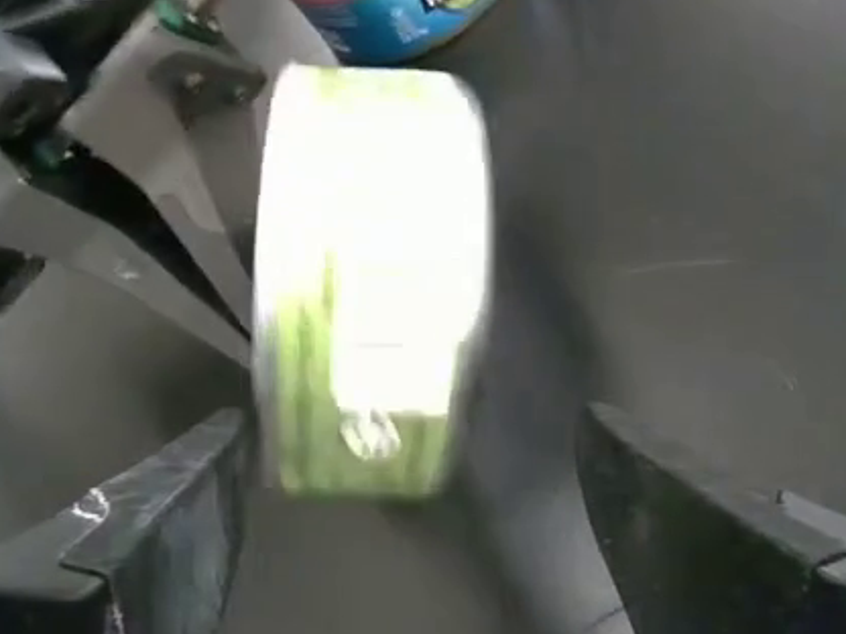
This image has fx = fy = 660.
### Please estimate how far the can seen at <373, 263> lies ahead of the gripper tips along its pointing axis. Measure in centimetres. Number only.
1.2

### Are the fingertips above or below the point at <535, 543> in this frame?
above

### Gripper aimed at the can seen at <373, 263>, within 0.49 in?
no

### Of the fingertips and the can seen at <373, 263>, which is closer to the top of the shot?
the can seen at <373, 263>

